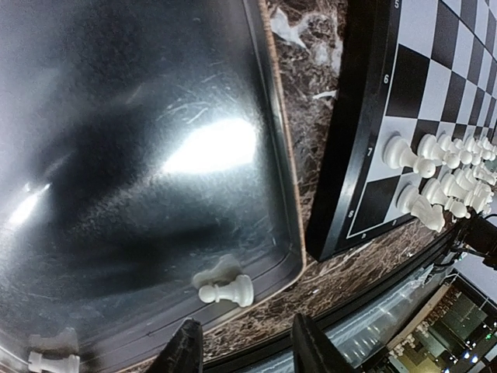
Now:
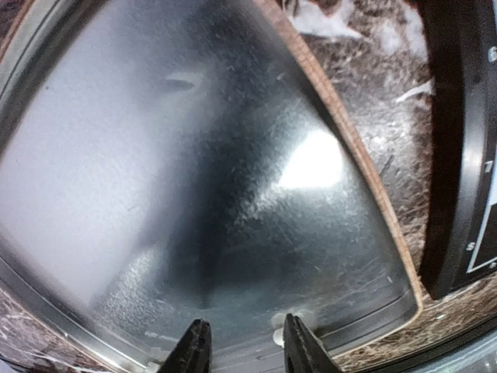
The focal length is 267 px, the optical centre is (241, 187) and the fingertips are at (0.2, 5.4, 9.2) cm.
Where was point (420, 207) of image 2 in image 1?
[312, 182]
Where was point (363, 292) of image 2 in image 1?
[252, 251]
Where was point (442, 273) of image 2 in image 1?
[328, 235]
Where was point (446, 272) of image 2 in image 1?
[331, 234]
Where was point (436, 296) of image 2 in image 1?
[321, 257]
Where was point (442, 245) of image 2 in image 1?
[328, 213]
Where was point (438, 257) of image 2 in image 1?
[324, 224]
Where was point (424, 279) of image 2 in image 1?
[309, 246]
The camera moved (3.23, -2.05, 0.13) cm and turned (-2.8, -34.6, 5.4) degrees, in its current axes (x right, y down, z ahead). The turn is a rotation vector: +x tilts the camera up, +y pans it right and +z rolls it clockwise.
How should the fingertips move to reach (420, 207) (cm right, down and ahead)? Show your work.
Match in image 1: (312, 182)
Lens distortion: too large to triangulate
Estimated depth ≈ 7.9 cm
Right of the camera ≈ 6.3 cm
Down from the camera ≈ 0.7 cm
From the fingertips = (right, down, depth) − fingertips = (6.3, 0.7, 7.9) − (0.2, 5.4, 9.2) = (6.1, -4.7, -1.3) cm
Would closing now pinch that exact spot? no
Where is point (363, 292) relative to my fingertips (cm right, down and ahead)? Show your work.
Match in image 1: (252, 251)
Lens distortion: too large to triangulate
Estimated depth ≈ 9.8 cm
Right of the camera ≈ 5.1 cm
Down from the camera ≈ 4.4 cm
From the fingertips = (right, down, depth) − fingertips = (5.1, 4.4, 9.8) − (0.2, 5.4, 9.2) = (4.9, -1.0, 0.6) cm
Would closing now pinch that exact spot? maybe
